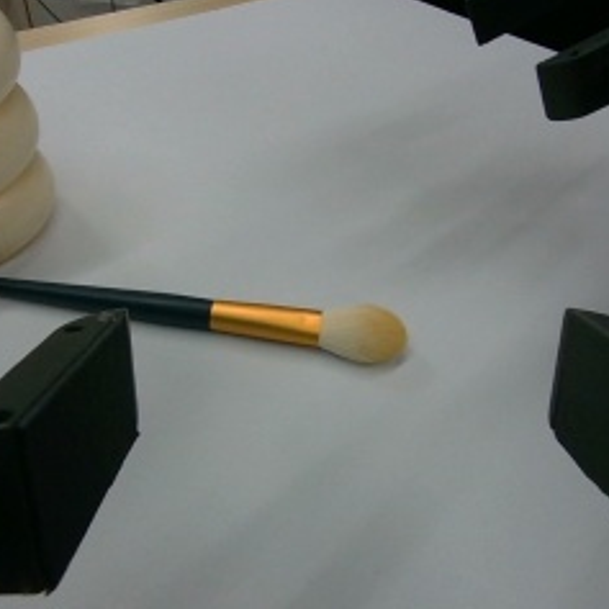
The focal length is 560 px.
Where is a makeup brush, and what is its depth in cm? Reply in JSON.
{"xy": [358, 332], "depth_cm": 22.5}
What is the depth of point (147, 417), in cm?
20.5
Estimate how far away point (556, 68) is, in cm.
18.5
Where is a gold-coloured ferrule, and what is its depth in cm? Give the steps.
Location: (286, 325)
Opposite edges: (210, 317), (320, 328)
Apparent size = √((320 − 210)² + (328 − 317)²) = 111 px
Real size ≈ 4.6 cm
Distance from the camera = focal length × real size / apparent size = 560 × 4.6 / 111 = 23.2 cm
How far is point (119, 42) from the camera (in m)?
0.45
